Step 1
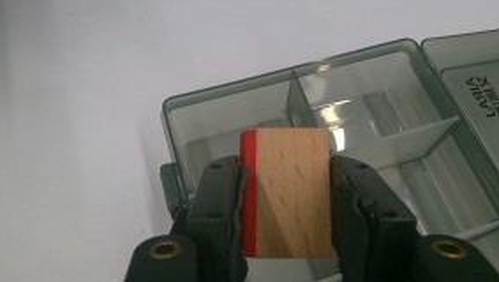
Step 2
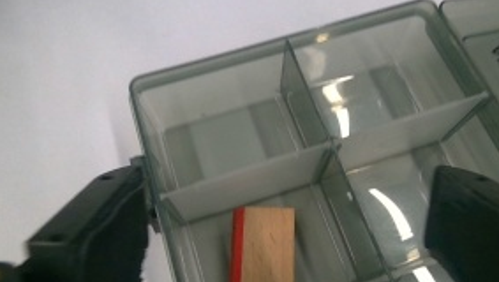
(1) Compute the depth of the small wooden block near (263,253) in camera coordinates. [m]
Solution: Somewhere near 0.145m.
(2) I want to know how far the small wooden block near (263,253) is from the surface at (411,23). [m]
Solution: 0.117m or so.
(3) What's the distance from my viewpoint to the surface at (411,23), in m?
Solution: That's 0.169m.
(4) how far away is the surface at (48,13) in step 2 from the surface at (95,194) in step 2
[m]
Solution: Straight line: 0.181m.
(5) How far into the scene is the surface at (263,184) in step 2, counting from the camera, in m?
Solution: Its depth is about 0.150m.
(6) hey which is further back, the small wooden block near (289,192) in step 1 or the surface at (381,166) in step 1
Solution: I think the surface at (381,166) in step 1.
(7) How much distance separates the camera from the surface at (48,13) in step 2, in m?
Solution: Roughly 0.216m.
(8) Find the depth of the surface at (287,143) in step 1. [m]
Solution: I'd say 0.089m.
